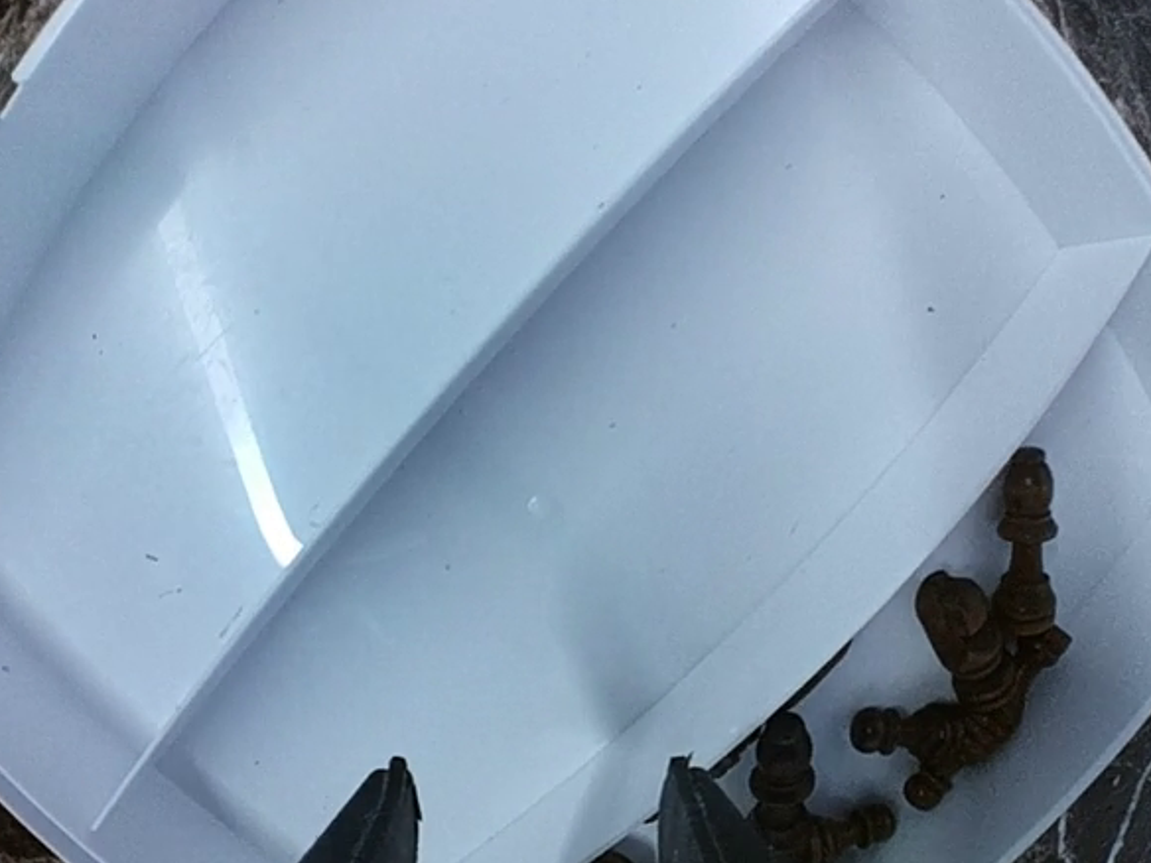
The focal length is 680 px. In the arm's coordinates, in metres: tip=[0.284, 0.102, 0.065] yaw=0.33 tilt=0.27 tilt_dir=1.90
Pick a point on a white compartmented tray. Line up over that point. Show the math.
White compartmented tray: at (464, 379)
Spot straight below the gripper: (538, 659)
Gap right in the picture ≈ -0.014 m
Gap up in the picture ≈ 0.060 m
Picture right, in the arm's axes = (cos(yaw), sin(yaw)) = (cos(0.33), sin(0.33)) = (0.946, 0.324)
Picture up, in the arm's axes = (-sin(yaw), cos(yaw)) = (-0.324, 0.946)
Move = gap right × picture right + gap up × picture up = -0.014 × (0.946, 0.324) + 0.060 × (-0.324, 0.946) = (-0.033, 0.052) m
New position = tip + move = (0.284, 0.102) + (-0.033, 0.052) = (0.251, 0.154) m
Length of the move = √((-0.033)² + 0.052²) = 0.062 m
Lined up before the move (within 0.02 m)? 0.062 ≥ 0.02, so no
